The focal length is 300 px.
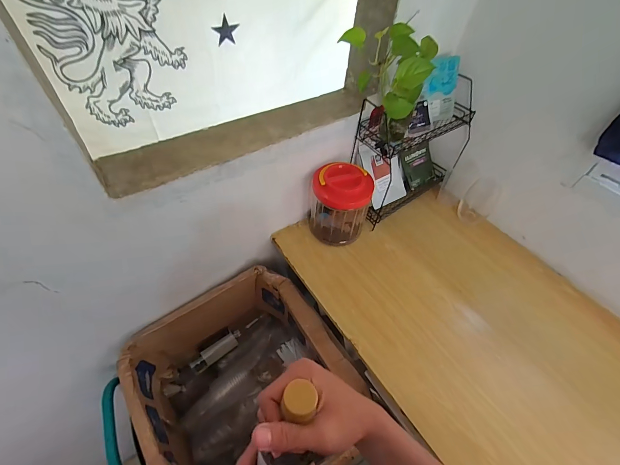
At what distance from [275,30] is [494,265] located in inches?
31.03

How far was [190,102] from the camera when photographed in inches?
29.50

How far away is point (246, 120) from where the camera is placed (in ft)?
2.150

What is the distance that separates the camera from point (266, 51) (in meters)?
0.758

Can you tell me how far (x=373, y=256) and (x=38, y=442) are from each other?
130.5 centimetres

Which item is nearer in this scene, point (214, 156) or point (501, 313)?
point (214, 156)

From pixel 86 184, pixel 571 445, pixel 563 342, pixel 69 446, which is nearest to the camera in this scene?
pixel 86 184

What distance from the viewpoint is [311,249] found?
0.779m

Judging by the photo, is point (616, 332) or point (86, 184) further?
point (616, 332)

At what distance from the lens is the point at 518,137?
0.814 metres

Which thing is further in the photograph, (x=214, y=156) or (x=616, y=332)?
(x=616, y=332)

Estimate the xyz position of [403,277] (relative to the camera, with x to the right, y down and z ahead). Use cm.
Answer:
(23.0, 11.0, 74.4)

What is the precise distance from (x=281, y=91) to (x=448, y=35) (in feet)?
1.395

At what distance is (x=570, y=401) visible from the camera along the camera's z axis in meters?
0.583

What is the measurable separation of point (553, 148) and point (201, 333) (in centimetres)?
103.6

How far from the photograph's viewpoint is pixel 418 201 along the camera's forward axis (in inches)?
35.45

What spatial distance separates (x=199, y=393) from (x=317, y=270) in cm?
54.6

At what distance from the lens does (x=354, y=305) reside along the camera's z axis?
2.266ft

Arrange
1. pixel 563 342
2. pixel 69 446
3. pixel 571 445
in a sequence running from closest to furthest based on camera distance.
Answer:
pixel 571 445, pixel 563 342, pixel 69 446

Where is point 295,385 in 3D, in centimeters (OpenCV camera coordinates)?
(-1.3, 13.3, 26.4)

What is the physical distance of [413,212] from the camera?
874 millimetres

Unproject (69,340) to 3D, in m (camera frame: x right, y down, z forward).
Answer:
(-0.844, 0.380, 1.066)

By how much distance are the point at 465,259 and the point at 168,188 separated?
27.70 inches
